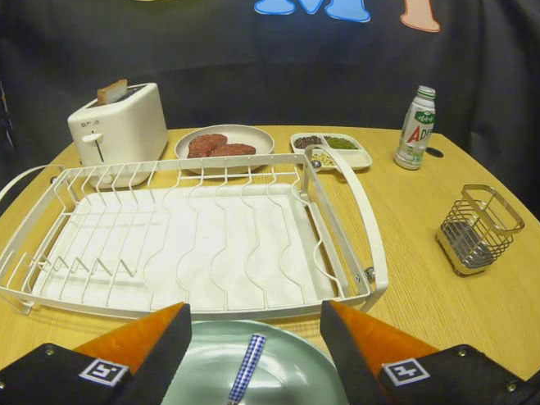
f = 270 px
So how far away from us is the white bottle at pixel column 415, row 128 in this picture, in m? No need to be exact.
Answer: The camera sees the white bottle at pixel column 415, row 128 at a depth of 0.45 meters.
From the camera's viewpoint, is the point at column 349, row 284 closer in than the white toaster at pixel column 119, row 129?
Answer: yep
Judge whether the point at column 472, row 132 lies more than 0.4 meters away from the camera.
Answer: yep
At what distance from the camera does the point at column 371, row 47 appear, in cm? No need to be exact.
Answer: The distance between the lens and the point at column 371, row 47 is 66 centimeters.
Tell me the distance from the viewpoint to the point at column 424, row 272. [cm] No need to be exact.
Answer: The distance between the lens and the point at column 424, row 272 is 29 centimeters.
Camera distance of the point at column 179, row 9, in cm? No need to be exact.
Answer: The depth of the point at column 179, row 9 is 51 centimeters.
